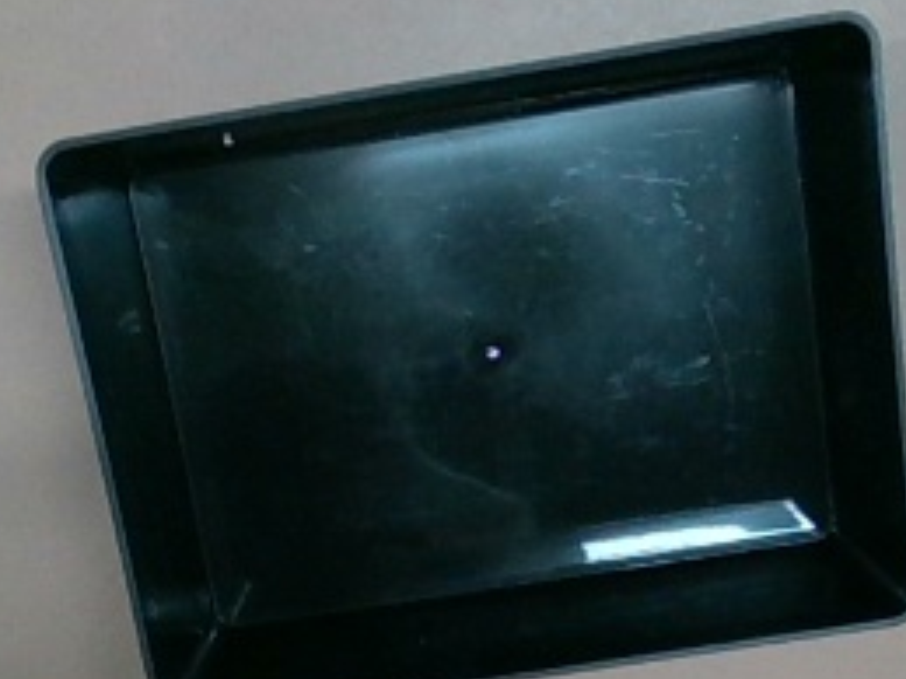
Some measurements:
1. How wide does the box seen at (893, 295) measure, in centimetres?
Roughly 33 cm.
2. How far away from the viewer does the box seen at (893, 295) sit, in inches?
Roughly 22 in.
